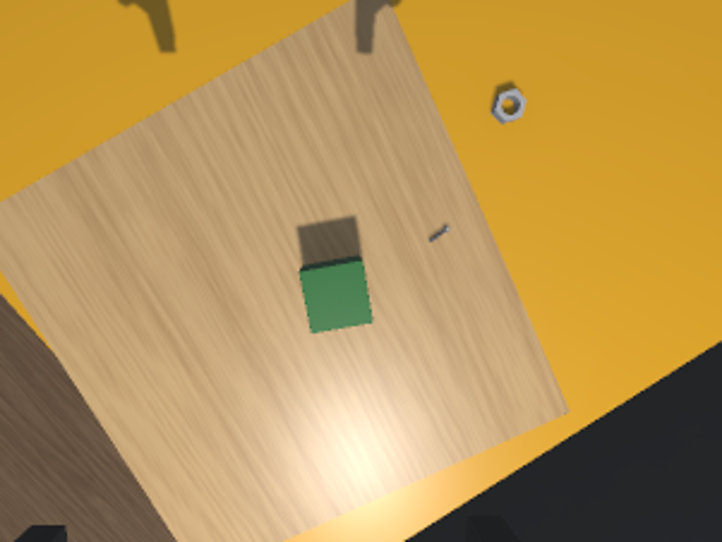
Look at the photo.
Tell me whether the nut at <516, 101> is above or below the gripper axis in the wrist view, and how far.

Up by 16.6 cm

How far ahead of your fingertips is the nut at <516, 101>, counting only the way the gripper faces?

24.6 cm

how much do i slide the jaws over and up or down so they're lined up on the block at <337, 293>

Right by 2.6 cm / up by 3.4 cm

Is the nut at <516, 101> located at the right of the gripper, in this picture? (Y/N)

Y

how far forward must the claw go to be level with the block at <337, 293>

21.4 cm

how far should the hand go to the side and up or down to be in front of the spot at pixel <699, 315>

Right by 31.1 cm / up by 1.1 cm

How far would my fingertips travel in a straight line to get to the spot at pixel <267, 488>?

30.0 cm

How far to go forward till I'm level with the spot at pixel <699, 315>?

25.1 cm

